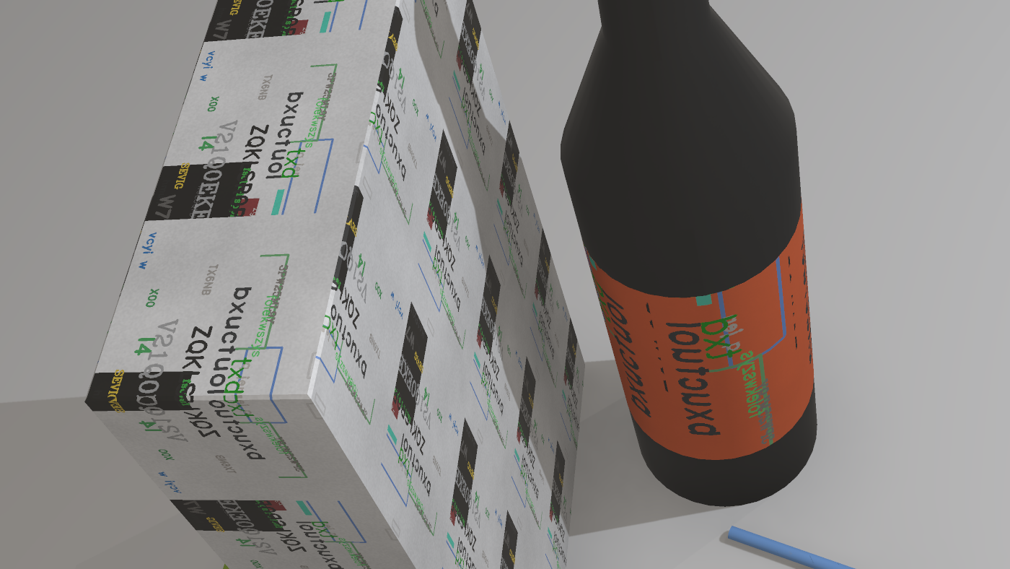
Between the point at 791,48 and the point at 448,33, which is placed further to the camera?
the point at 791,48

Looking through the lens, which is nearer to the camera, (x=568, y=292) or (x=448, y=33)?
(x=448, y=33)

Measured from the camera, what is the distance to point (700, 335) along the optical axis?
47.5cm

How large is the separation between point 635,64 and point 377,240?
0.328 feet

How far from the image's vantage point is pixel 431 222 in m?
0.403

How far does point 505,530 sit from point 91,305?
32.8 cm

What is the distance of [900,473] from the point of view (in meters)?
0.568

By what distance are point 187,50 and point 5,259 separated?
0.163 m

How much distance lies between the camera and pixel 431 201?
40.3 centimetres

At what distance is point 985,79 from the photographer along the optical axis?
26.71 inches

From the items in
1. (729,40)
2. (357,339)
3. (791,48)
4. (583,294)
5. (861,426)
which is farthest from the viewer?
(791,48)

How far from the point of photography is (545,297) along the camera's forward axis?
21.69 inches

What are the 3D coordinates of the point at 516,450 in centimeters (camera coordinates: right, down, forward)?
(0.4, 5.9, 49.6)

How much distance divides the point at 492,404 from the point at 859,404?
0.651ft

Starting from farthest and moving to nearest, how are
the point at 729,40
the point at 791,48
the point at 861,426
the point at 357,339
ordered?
the point at 791,48, the point at 861,426, the point at 729,40, the point at 357,339

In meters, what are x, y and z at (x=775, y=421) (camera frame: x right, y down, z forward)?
(0.103, 0.052, 0.532)

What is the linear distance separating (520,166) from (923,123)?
9.88 inches

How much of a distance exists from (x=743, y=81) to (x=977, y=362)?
23.4 centimetres

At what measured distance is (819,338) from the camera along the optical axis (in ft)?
2.012

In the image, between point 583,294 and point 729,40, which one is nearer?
point 729,40

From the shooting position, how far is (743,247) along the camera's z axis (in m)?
0.443

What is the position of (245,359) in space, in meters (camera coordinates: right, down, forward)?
(-0.059, 0.017, 0.318)

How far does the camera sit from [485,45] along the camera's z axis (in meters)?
0.470
